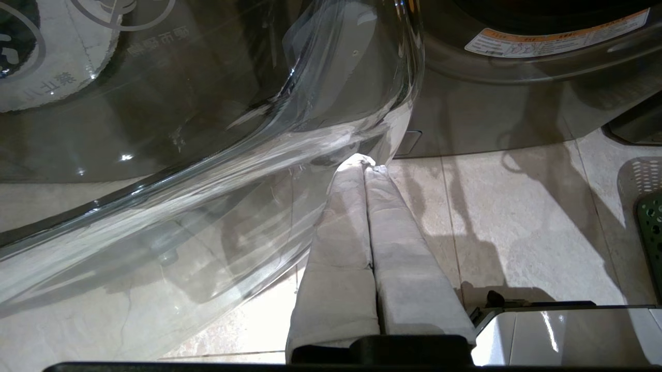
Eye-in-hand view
The real-world distance between point (23, 354) and point (503, 222) is approximately 99 cm.
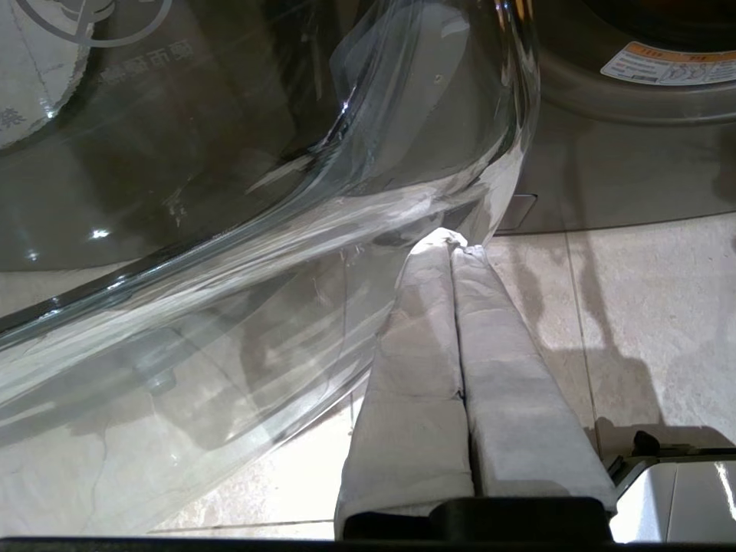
The real-world distance between point (333, 482) and point (628, 27) is approximately 61 cm.
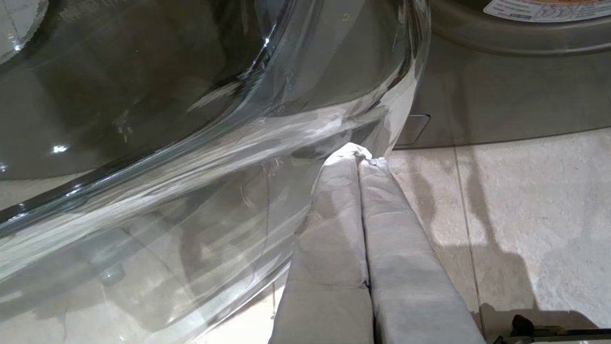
The real-world distance between point (546, 17) and point (475, 30) is approximately 9 cm.
